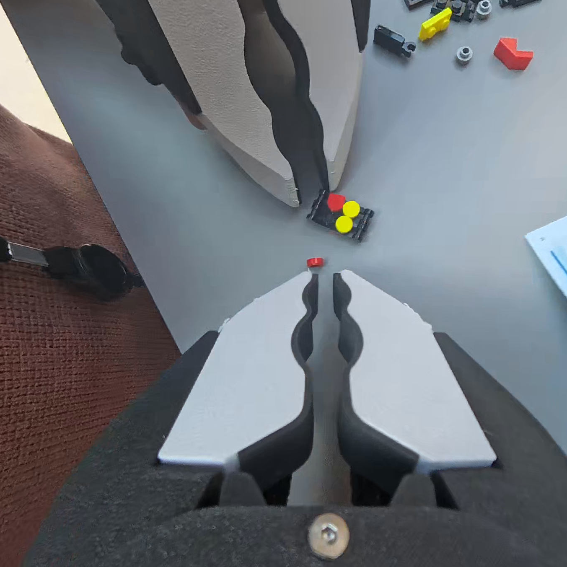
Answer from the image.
- So how far away from us is the plate located at x=321, y=218 in this picture?
A: 10 cm
B: 6 cm
C: 16 cm
D: 4 cm
- C
- Range to point x=78, y=86?
A: 21 cm
B: 31 cm
- A
- Measure the straight-line distance from the plate located at x=321, y=218 to point x=98, y=29.
A: 8 cm
B: 17 cm
- B
- Determine whether point x=283, y=296 is positioned farther from the camera than point x=433, y=541.
A: Yes
B: No
- A
- Is point x=161, y=511 nearer to the camera than point x=159, y=338, or the other way round?
A: point x=159, y=338
B: point x=161, y=511
- B
- Between point x=180, y=439 and point x=98, y=29, how much farther out is the latter?
A: 7 cm
B: 14 cm
- B
- I'd like to know the distance between point x=283, y=296 and point x=180, y=439.
A: 9 cm
B: 5 cm
C: 14 cm
- B
